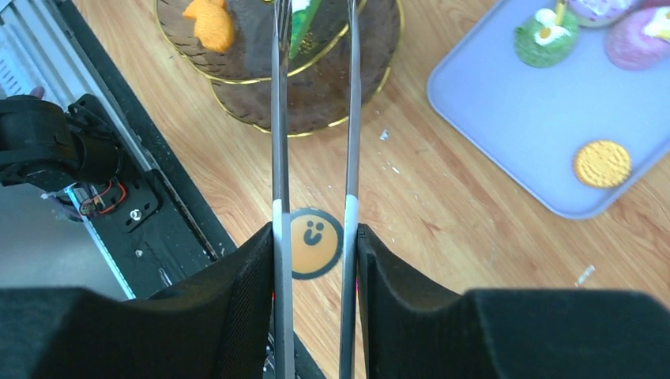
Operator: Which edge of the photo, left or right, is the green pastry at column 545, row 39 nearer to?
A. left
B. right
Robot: B. right
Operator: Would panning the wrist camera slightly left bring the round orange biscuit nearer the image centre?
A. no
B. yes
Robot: A. no
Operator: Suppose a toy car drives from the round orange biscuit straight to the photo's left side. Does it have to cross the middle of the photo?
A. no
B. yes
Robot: B. yes
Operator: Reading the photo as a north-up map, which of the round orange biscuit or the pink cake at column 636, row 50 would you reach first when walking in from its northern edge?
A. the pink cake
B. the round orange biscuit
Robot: A. the pink cake
